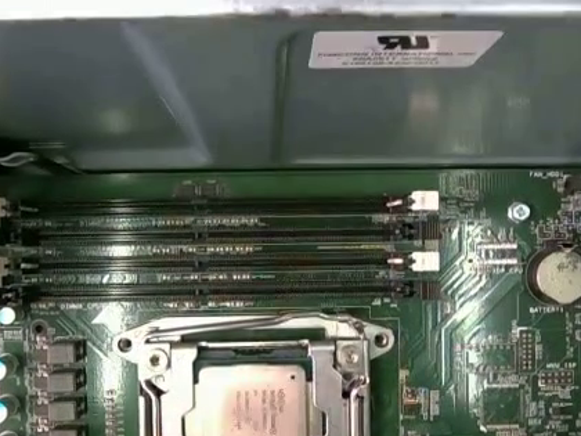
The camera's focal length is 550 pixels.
<question>From pixel (97, 320), how far is the cpu cover seen at (352, 384)? [mm] Use a full sentence.</question>
<answer>In the real scene, pixel (97, 320) and the cpu cover seen at (352, 384) are separated by 96 millimeters, point to point.</answer>
<question>I'd like the distance from the camera to pixel (356, 206). [mm] Use a full sentence.</question>
<answer>Looking through the camera, pixel (356, 206) is about 201 millimeters away.</answer>
<question>Estimate how far from the lens pixel (482, 319) is. [mm] Use a full sentence.</question>
<answer>The depth of pixel (482, 319) is 203 millimeters.</answer>
<question>In three-dimensional space, how far apart are pixel (482, 319) and pixel (15, 356)? [mm] Use a full sentence.</question>
<answer>The estimated distance from pixel (15, 356) to pixel (482, 319) is 173 millimeters.</answer>
<question>am i right that pixel (253, 146) is further from camera than pixel (97, 320)
(Y/N)</question>
<answer>N</answer>
<question>Please tell me the depth of the cpu cover seen at (352, 384) as seen from the camera. [mm] Use a full sentence.</question>
<answer>The estimated depth of the cpu cover seen at (352, 384) from the camera is 194 millimeters.</answer>
